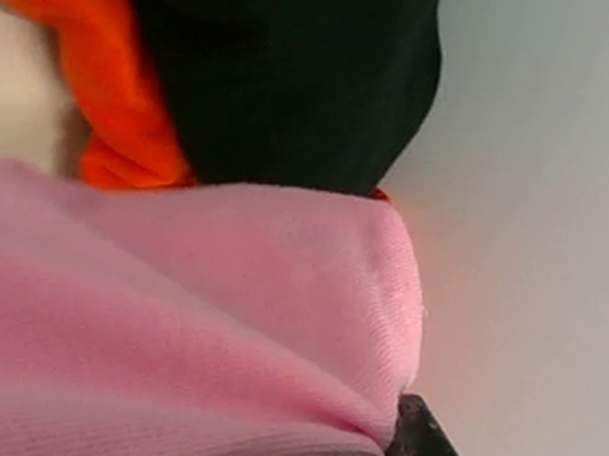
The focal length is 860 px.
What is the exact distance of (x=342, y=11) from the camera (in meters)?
0.236

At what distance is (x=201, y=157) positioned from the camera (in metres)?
0.255

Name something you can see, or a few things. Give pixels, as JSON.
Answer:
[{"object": "pink fabric", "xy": [16, 333]}]

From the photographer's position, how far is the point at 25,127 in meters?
0.286

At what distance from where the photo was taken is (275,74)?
230 mm

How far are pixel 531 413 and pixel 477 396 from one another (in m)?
0.026

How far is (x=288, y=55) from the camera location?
226mm

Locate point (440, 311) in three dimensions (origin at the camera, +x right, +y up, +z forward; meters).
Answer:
(0.063, -0.039, 0.390)

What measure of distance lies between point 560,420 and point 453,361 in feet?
0.179

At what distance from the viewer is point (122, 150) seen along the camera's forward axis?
0.274m

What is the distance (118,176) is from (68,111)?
3.4 cm

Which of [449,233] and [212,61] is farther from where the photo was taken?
[449,233]

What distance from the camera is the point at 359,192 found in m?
0.308

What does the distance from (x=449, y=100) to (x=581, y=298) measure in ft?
0.348

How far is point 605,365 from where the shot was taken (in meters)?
0.351

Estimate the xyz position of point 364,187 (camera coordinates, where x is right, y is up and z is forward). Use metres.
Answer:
(0.022, 0.014, 0.309)

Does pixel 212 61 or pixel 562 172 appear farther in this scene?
pixel 562 172
